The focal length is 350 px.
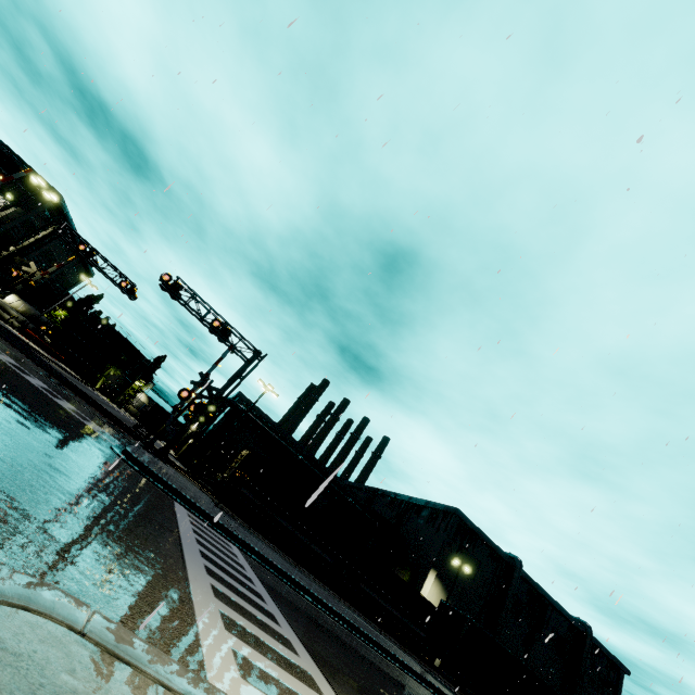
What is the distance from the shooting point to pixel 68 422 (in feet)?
34.9

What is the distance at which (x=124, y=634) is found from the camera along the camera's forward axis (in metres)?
2.21

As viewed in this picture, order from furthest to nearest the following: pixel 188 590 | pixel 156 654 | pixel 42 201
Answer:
pixel 42 201 → pixel 188 590 → pixel 156 654

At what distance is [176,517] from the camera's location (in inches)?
366

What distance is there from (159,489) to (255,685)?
9.65 meters

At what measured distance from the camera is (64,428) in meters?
9.28

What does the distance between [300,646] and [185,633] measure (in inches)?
154

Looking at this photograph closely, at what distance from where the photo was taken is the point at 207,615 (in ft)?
15.0

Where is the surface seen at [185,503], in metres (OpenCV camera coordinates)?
(-5.74, 5.51, 12.28)

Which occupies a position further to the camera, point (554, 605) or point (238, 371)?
point (554, 605)

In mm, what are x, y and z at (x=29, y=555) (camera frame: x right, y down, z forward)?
(-2655, 1738, 2904)

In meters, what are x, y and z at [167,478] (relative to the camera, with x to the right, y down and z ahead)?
(-7.04, 5.13, 13.62)

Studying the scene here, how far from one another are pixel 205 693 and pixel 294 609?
873cm

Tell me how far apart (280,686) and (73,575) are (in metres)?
2.83

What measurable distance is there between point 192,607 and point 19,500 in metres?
2.39

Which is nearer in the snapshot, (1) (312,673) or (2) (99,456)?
(1) (312,673)

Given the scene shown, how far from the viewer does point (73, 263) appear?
56.8m

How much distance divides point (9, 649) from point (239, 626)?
14.6ft

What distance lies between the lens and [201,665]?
130 inches

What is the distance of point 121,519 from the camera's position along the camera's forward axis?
221 inches

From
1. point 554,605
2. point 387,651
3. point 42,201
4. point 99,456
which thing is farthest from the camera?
point 554,605

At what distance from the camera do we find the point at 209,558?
25.0 ft

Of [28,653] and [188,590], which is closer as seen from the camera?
[28,653]
